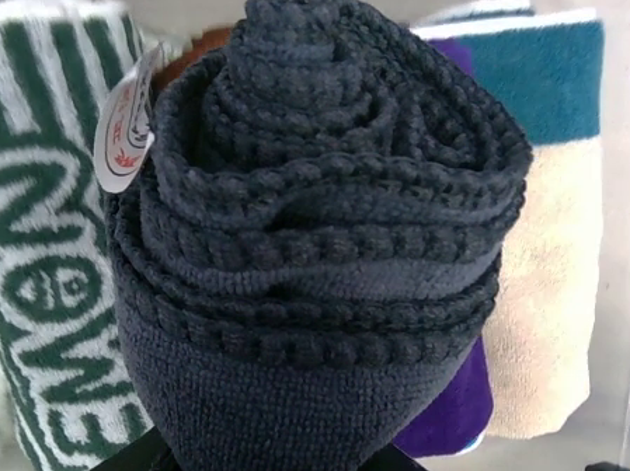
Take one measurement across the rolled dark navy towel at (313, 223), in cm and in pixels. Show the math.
Physical size ≈ 7.6 cm
Endpoints: (171, 448), (427, 45)
Size in pixels = sqrt((427 - 171)^2 + (448 - 45)^2) = 477 px
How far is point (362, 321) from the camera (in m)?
0.074
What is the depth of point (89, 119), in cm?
20.2
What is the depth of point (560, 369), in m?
0.247
